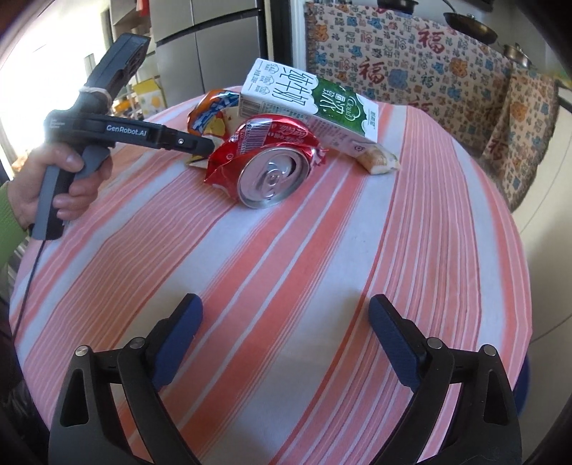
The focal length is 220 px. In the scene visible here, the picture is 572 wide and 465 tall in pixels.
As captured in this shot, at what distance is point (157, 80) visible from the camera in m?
1.053

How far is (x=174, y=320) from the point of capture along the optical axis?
0.080 meters

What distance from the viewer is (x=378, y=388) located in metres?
0.079

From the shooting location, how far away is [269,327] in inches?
4.13

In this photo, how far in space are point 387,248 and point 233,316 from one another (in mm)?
103

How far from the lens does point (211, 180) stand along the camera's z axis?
148 millimetres

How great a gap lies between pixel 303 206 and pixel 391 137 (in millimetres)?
182

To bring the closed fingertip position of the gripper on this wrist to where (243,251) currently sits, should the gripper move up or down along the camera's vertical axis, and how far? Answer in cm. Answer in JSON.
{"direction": "up", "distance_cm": 2.7}

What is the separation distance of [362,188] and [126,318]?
0.201m

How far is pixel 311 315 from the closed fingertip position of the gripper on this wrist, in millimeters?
25

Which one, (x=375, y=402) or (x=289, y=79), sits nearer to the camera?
(x=375, y=402)

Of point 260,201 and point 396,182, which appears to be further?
point 396,182

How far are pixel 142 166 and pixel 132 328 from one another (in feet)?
0.697

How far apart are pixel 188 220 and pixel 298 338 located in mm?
119

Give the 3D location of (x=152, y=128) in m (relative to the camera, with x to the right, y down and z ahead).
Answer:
(-0.105, -0.086, 0.136)

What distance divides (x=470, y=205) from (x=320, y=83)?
0.584 feet

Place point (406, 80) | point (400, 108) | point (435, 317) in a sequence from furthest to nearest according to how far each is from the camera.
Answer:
1. point (406, 80)
2. point (400, 108)
3. point (435, 317)

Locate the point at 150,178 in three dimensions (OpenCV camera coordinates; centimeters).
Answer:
(-15.0, -6.5, 20.6)

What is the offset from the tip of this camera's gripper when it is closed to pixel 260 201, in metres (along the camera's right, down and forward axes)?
(-0.018, -0.062, 0.026)

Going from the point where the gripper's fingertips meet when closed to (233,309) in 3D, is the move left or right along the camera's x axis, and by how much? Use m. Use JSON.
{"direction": "left", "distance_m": 0.028}

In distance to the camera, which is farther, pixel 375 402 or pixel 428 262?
pixel 428 262

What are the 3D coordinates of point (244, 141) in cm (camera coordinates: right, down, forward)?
(-2.7, -6.5, 13.9)

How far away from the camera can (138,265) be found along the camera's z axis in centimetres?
13.2

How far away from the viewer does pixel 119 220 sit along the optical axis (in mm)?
164

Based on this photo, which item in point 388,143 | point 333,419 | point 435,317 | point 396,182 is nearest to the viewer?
point 333,419

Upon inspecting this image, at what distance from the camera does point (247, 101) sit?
0.443 ft

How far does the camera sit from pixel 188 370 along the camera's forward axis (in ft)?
0.291
